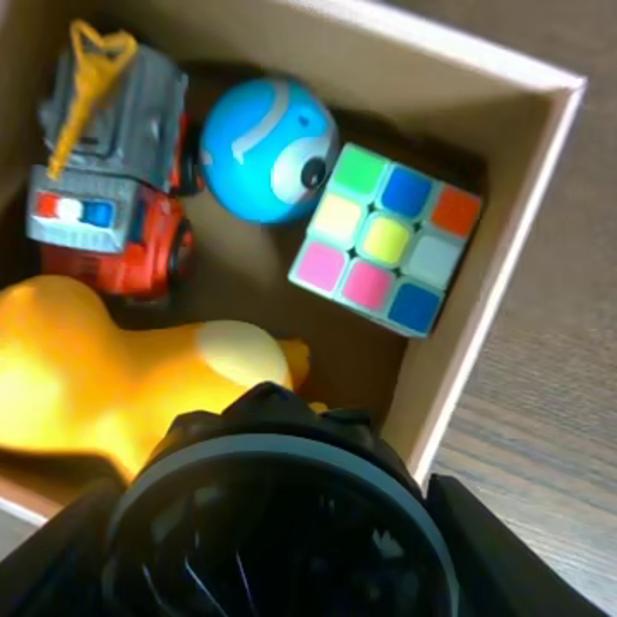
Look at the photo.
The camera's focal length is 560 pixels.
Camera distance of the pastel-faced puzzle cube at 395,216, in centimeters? That's 20.5 centimeters.
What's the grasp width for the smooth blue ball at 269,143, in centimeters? I'd estimate 5.0 centimeters.
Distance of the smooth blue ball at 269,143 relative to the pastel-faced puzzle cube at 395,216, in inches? Close to 2.1 inches.
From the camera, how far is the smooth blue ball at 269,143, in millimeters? About 203 millimeters from the camera.
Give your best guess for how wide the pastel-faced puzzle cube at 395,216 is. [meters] It measures about 0.055 meters.
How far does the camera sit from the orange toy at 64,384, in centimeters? It's 18.2 centimeters away.
